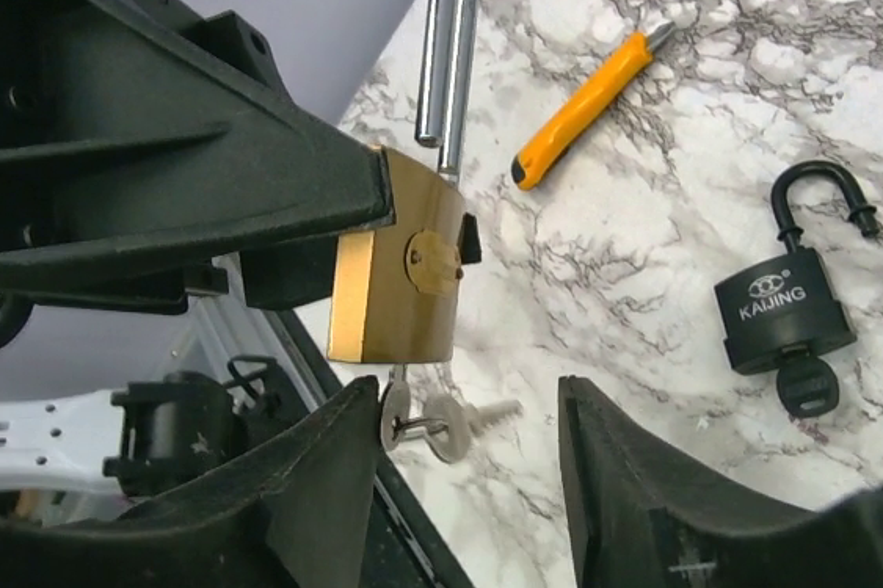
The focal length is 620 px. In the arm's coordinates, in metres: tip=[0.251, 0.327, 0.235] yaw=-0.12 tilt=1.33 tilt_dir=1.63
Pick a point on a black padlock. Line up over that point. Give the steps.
Black padlock: at (783, 314)
Going straight down, the gripper lands at: (473, 390)
Gap right in the picture ~ 0.037 m
Gap up in the picture ~ 0.070 m
Picture right, in the arm's axes = (cos(yaw), sin(yaw)) = (cos(-0.12), sin(-0.12)) = (0.993, -0.120)
Picture up, in the arm's axes = (-sin(yaw), cos(yaw)) = (0.120, 0.993)
Move = gap right * picture right + gap up * picture up = 0.037 * (0.993, -0.120) + 0.070 * (0.120, 0.993) = (0.045, 0.065) m
Goal = tip + move = (0.251, 0.327) + (0.045, 0.065) = (0.296, 0.392) m
Distance to move = sqrt(0.045**2 + 0.065**2) = 0.079 m
Lined up already (within 0.02 m)? 0.079 >= 0.02, so no
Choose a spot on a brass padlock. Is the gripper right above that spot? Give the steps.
Brass padlock: at (400, 270)
Going straight down, the gripper lands at: (473, 390)
Gap right in the picture ~ 0.006 m, after correcting for the viewing angle (in raw pixels, the point is left of the landing spot)
Gap up in the picture ~ 0.019 m
Picture right, in the arm's axes = (cos(yaw), sin(yaw)) = (cos(-0.12), sin(-0.12)) = (0.993, -0.120)
Picture up, in the arm's axes = (-sin(yaw), cos(yaw)) = (0.120, 0.993)
Move = gap right * picture right + gap up * picture up = 0.006 * (0.993, -0.120) + 0.019 * (0.120, 0.993) = (0.008, 0.018) m
Goal = tip + move = (0.251, 0.327) + (0.008, 0.018) = (0.259, 0.345) m
Distance to move = sqrt(0.008**2 + 0.018**2) = 0.01970 m
Lined up (within 0.02 m)? 0.01970 < 0.02, so yes
